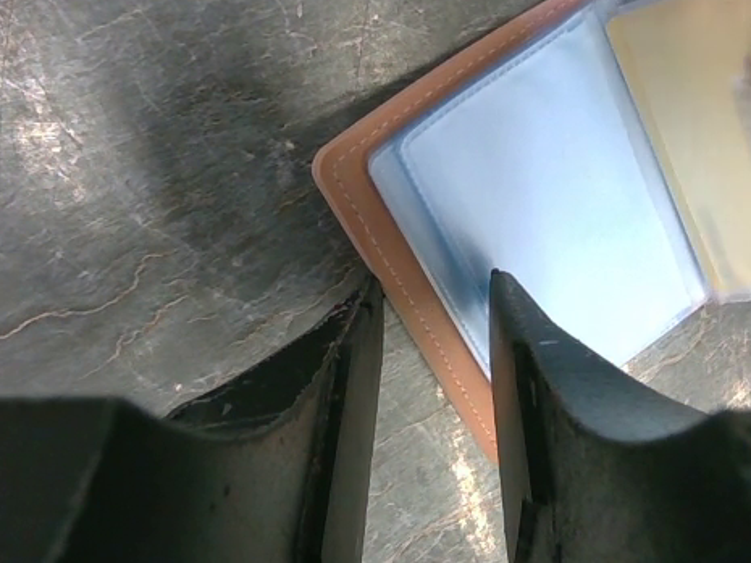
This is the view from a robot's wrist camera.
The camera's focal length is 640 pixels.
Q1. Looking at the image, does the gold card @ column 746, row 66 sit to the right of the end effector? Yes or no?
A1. Yes

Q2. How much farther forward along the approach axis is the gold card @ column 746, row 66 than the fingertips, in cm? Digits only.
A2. 2.9

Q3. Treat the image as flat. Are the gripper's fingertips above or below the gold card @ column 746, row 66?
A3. Below

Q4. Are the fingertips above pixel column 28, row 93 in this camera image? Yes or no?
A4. No

